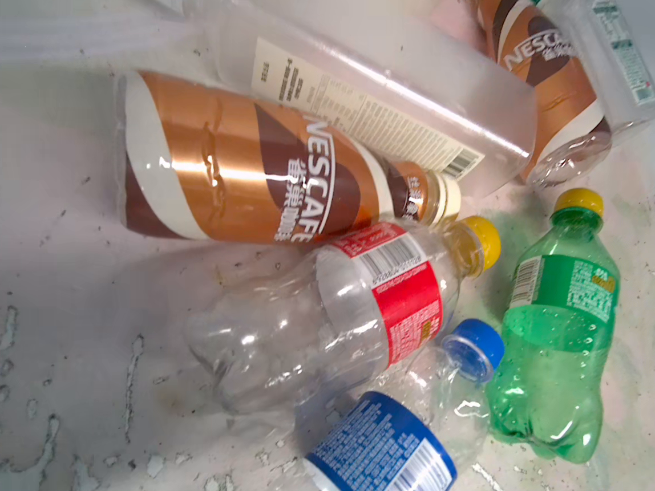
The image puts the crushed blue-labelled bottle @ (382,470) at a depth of 14 cm.
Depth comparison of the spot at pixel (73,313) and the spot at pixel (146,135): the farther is the spot at pixel (73,313).
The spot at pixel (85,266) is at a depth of 19 cm.
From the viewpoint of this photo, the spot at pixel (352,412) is 17 cm away.
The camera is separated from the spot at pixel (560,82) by 24 cm.
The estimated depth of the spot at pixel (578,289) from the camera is 19 cm.
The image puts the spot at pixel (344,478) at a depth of 14 cm.
